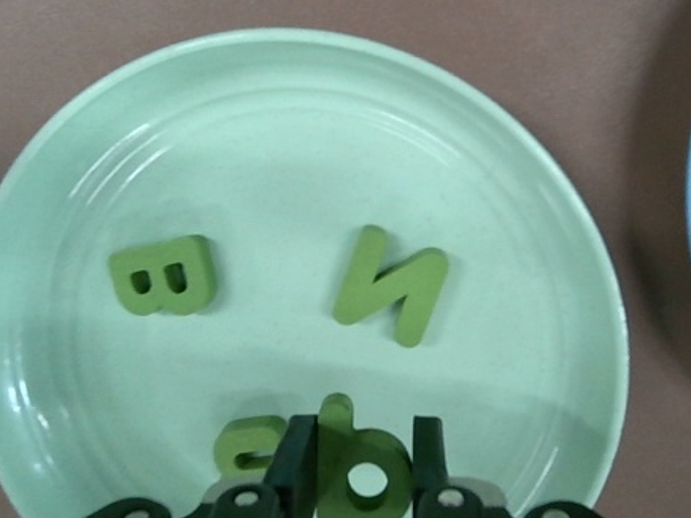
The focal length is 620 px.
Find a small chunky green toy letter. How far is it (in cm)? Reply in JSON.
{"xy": [413, 283], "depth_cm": 18.9}
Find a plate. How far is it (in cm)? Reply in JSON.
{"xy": [267, 143], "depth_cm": 19.1}
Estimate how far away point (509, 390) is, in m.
0.202
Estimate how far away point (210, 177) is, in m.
0.195
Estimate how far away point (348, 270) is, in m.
0.190
